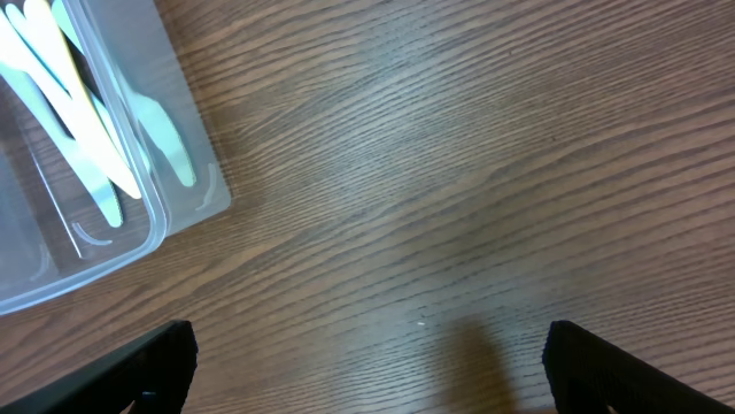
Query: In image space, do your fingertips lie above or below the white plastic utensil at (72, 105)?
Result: below
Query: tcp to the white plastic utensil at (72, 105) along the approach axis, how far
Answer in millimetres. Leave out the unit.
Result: 228
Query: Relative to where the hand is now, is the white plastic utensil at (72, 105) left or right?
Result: left
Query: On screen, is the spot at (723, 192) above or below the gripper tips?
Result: above
